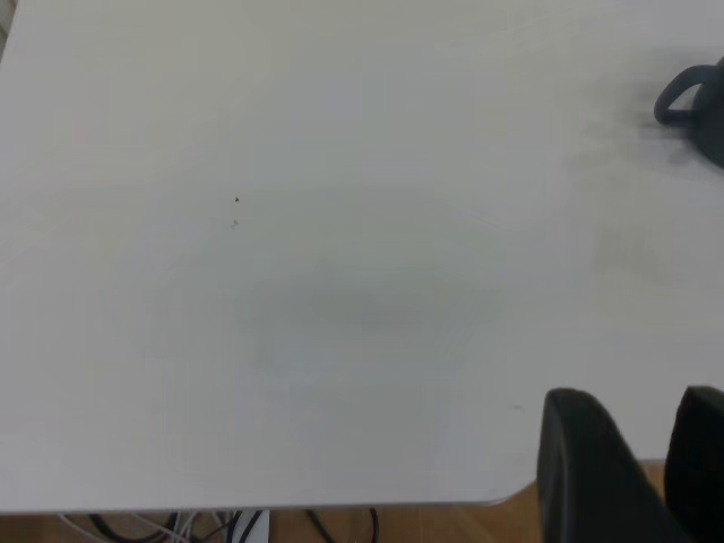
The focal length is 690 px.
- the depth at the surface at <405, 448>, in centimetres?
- 46.5 cm
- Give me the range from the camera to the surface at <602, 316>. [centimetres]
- 50.7 cm
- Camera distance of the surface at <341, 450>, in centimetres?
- 46.4 cm
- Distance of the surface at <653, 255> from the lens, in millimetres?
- 528 mm
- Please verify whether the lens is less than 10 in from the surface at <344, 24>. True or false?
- false
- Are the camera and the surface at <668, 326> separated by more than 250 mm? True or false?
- true
